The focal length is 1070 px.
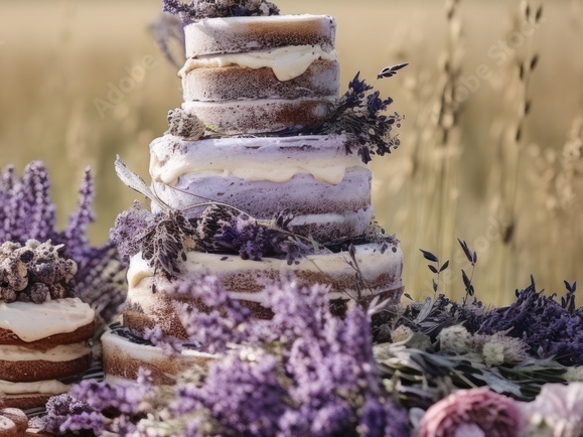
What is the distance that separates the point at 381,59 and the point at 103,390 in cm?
396

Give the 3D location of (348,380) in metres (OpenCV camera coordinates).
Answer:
(0.12, 0.35, 2.34)

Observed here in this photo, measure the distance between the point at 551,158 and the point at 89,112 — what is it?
8.25ft

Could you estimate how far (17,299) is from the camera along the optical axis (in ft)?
10.6

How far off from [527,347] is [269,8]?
1238 millimetres

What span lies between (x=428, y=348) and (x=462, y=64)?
1.50m

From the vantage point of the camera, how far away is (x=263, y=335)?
97.2 inches

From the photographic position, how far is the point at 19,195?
3.77m

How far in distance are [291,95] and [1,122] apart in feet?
11.7

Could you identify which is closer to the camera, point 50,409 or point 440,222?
point 50,409

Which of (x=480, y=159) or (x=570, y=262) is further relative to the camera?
(x=480, y=159)

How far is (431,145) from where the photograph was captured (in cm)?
437

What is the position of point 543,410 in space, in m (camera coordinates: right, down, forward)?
(0.57, 0.43, 2.45)

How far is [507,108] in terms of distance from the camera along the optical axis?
4.41 meters

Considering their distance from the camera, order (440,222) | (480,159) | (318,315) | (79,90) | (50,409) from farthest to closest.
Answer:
(480,159)
(79,90)
(440,222)
(50,409)
(318,315)

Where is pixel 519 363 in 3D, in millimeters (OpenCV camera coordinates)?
(627, 403, 2999)

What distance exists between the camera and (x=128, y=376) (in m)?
3.03

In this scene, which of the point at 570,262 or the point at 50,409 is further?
the point at 570,262

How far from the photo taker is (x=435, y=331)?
125 inches

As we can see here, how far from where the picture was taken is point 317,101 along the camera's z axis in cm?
316

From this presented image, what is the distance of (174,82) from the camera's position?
5.82m

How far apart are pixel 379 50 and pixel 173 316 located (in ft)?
11.2

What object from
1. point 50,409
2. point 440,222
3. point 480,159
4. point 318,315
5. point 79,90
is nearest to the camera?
point 318,315
